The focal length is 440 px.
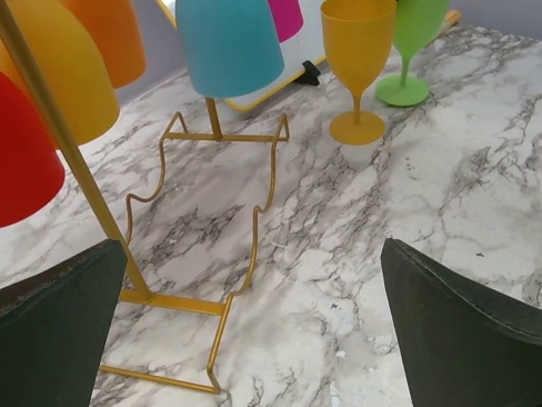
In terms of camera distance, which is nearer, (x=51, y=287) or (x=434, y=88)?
(x=51, y=287)

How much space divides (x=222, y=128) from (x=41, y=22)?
357mm

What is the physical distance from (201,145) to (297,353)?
1.102ft

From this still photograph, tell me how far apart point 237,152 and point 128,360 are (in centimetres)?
29.8

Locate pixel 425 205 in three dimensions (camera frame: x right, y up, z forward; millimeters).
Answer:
(170, -2, 478)

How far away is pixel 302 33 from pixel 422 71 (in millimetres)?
196

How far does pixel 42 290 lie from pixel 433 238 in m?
0.411

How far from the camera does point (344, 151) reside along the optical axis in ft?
1.832

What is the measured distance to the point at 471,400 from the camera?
0.085 meters

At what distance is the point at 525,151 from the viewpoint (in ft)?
1.692

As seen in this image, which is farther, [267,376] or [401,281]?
[267,376]

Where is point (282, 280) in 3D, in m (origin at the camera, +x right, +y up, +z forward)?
(0.012, -0.076, 0.434)

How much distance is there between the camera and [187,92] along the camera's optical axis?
0.719 m

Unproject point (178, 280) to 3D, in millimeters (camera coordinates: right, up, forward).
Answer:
(-96, -79, 450)

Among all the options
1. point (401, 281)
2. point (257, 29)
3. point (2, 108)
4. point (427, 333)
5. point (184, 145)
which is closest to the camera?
point (427, 333)

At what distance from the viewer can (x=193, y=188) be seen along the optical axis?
1.797 ft

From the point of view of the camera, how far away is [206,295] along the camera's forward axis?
1.423 ft

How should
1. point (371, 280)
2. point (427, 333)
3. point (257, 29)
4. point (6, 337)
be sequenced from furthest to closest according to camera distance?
point (371, 280) → point (257, 29) → point (427, 333) → point (6, 337)

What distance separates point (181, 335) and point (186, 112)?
37.8cm

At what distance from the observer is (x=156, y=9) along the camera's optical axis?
0.687m

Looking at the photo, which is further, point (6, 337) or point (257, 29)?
point (257, 29)

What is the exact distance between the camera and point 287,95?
0.672 metres

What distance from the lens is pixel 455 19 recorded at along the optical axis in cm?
75.7
